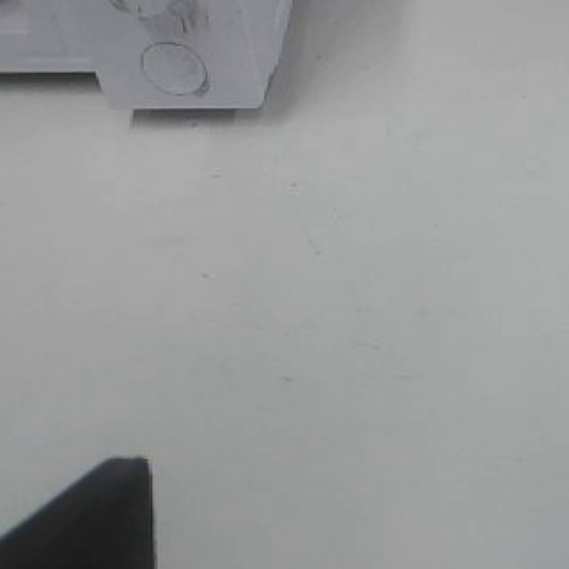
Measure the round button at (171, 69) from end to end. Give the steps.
Actual span ≈ 3.5 cm
Edges: (142, 69), (204, 69)
Apparent span = 204 - 142 = 62 px
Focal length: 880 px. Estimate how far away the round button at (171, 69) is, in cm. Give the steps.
Depth = focal length × actual span / apparent span = 880 × 3.5 / 62 = 49.7 cm
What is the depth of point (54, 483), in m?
0.391
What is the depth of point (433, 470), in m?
0.386
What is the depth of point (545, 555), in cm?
36.0
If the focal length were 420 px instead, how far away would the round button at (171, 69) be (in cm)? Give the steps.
Depth = focal length × actual span / apparent span = 420 × 3.5 / 62 = 23.7 cm
